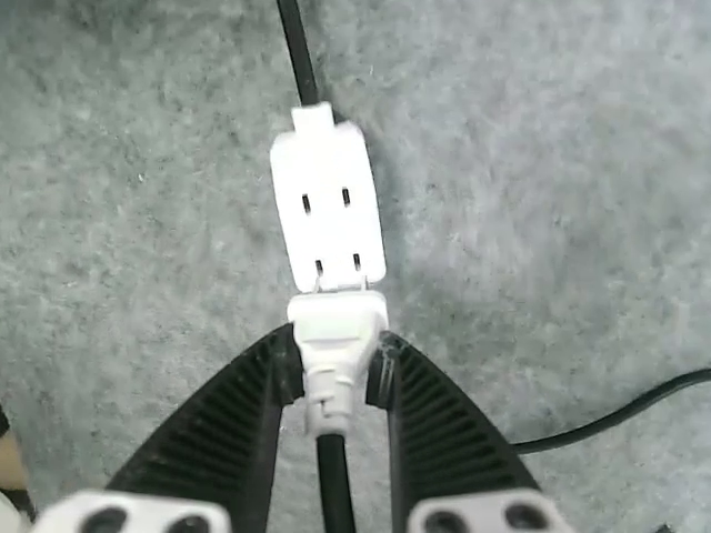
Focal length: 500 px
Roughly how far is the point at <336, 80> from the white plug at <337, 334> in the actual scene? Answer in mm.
82

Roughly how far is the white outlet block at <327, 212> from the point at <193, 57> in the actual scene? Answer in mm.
61

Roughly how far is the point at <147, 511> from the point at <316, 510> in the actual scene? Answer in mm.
179

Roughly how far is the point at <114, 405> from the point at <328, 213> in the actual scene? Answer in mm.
126

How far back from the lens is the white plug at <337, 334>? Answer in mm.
120

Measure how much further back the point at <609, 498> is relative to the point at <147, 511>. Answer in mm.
165

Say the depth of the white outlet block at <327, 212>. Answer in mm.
151

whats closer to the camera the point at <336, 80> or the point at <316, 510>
point at <336, 80>

